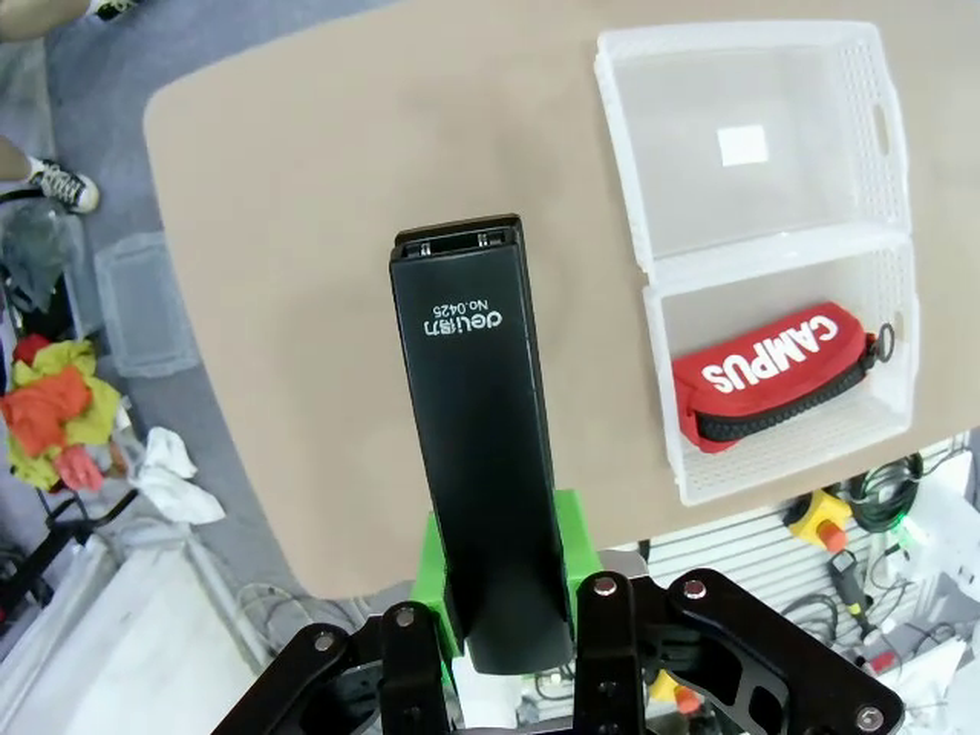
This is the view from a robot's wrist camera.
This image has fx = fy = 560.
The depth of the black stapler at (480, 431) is 4 inches.
